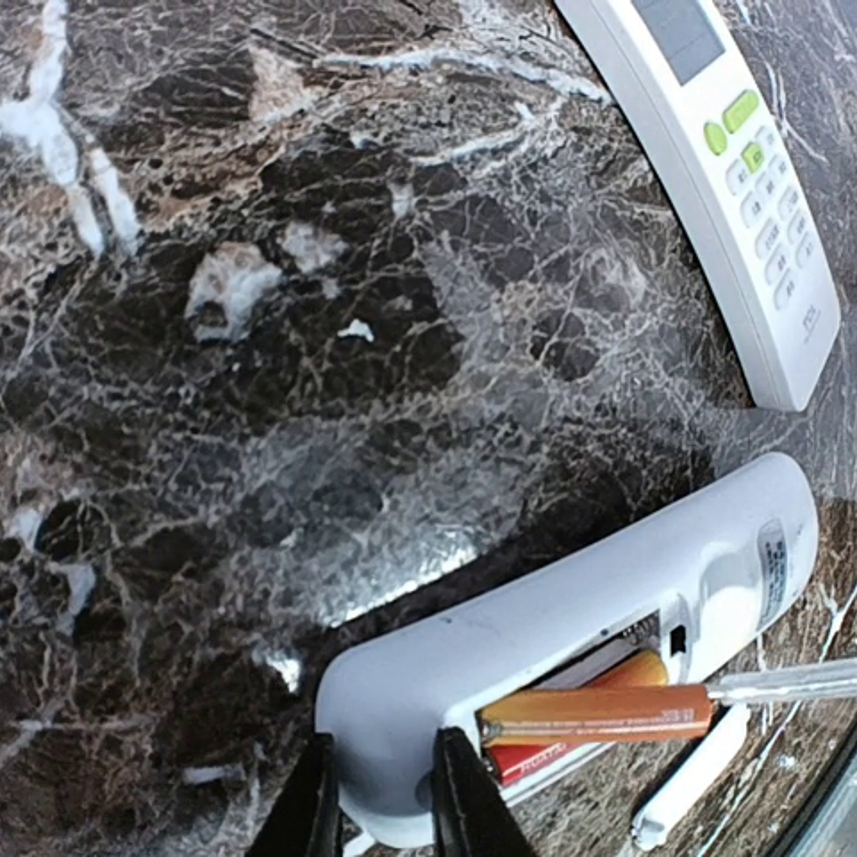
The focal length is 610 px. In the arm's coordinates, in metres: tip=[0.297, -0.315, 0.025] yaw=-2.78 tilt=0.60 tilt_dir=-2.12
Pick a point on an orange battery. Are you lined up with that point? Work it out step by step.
Orange battery: at (515, 759)
Going straight down, the gripper lands at: (388, 755)
Gap right in the picture ~ 0.022 m
Gap up in the picture ~ -0.005 m
Picture right, in the arm's axes = (cos(yaw), sin(yaw)) = (cos(-2.78), sin(-2.78)) = (-0.935, -0.354)
Picture up, in the arm's axes = (-sin(yaw), cos(yaw)) = (0.354, -0.935)
Move = gap right * picture right + gap up * picture up = 0.022 * (-0.935, -0.354) + (-0.005) * (0.354, -0.935) = (-0.022, -0.003) m
Goal = tip + move = (0.297, -0.315) + (-0.022, -0.003) = (0.275, -0.318) m
Length of the move = sqrt((-0.022)**2 + (-0.003)**2) = 0.022 m
Lined up (within 0.02 m)? 0.022 >= 0.02, so no
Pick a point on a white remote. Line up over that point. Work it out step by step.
White remote: at (672, 66)
Going straight down, the gripper lands at: (388, 755)
Gap right in the picture ~ 0.079 m
Gap up in the picture ~ 0.137 m
Picture right, in the arm's axes = (cos(yaw), sin(yaw)) = (cos(-2.78), sin(-2.78)) = (-0.935, -0.354)
Picture up, in the arm's axes = (-sin(yaw), cos(yaw)) = (0.354, -0.935)
Move = gap right * picture right + gap up * picture up = 0.079 * (-0.935, -0.354) + 0.137 * (0.354, -0.935) = (-0.025, -0.156) m
Goal = tip + move = (0.297, -0.315) + (-0.025, -0.156) = (0.272, -0.471) m
Length of the move = sqrt((-0.025)**2 + (-0.156)**2) = 0.158 m
Already lined up (within 0.02 m)? 0.158 >= 0.02, so no
